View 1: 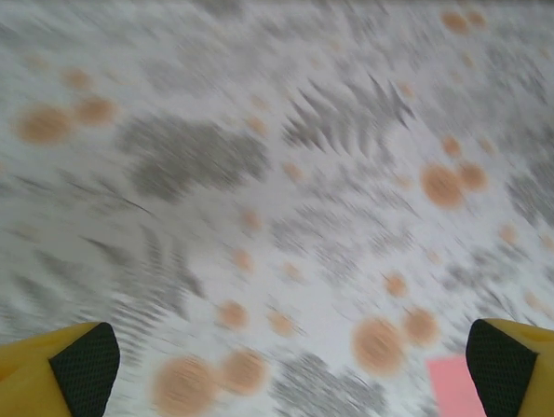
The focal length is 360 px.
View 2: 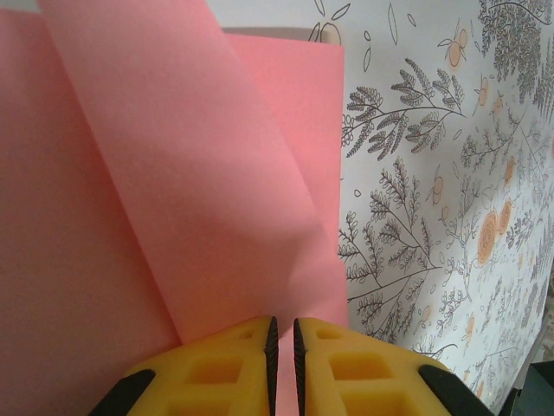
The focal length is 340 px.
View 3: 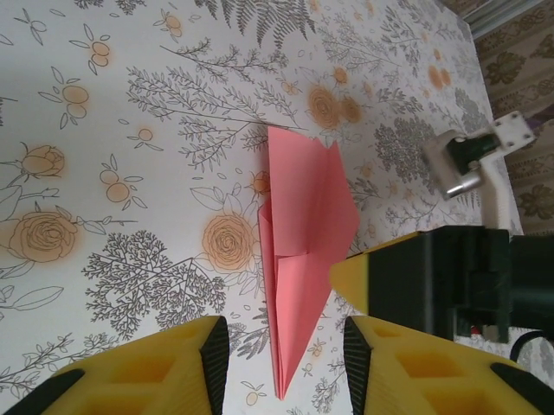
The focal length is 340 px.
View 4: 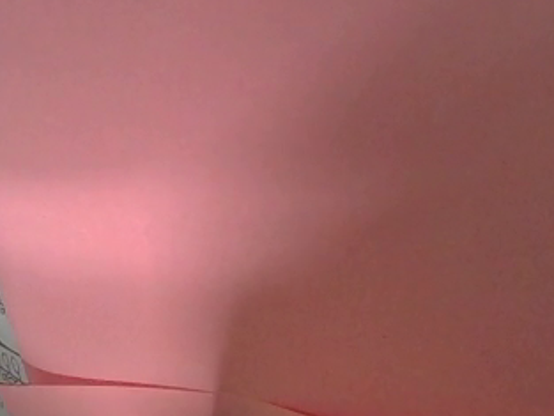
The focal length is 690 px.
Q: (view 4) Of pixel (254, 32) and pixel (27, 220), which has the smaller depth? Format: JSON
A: {"answer": "pixel (254, 32)"}
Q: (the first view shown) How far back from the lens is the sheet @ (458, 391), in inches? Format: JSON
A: {"answer_in": 11.0}
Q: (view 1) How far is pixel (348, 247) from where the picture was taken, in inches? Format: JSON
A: {"answer_in": 12.3}
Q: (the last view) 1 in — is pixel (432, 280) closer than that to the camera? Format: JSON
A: {"answer": false}
